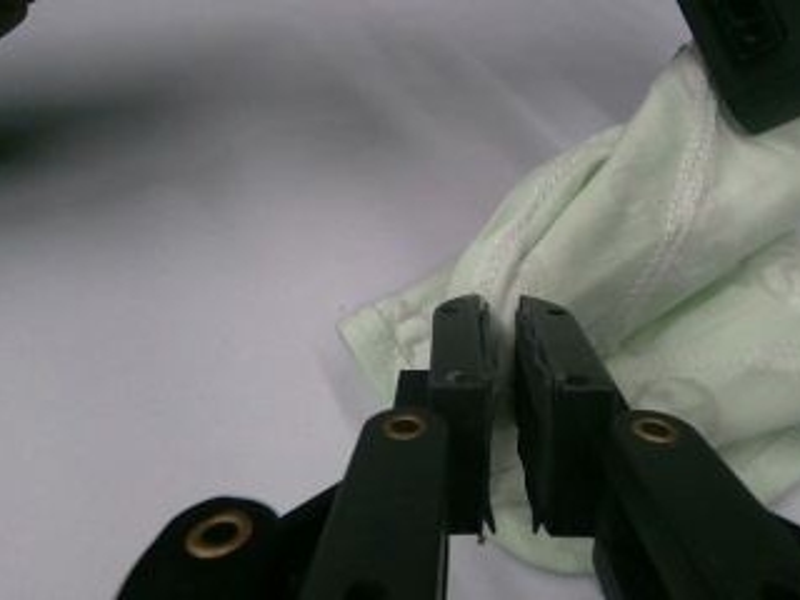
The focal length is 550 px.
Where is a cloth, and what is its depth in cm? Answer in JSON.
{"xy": [638, 233], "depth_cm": 9.6}
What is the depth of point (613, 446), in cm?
6.3
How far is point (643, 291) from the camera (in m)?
0.098
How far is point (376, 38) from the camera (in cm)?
24.9
